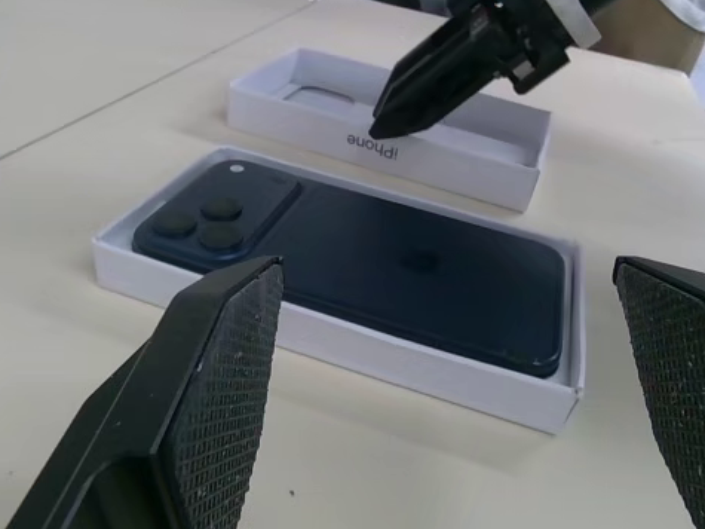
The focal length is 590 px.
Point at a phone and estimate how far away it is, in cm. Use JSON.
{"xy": [420, 277], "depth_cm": 22.0}
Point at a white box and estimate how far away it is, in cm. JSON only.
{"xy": [536, 403], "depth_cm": 18.7}
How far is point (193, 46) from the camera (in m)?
0.450
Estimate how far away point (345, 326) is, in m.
0.191
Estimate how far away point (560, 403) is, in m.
0.184
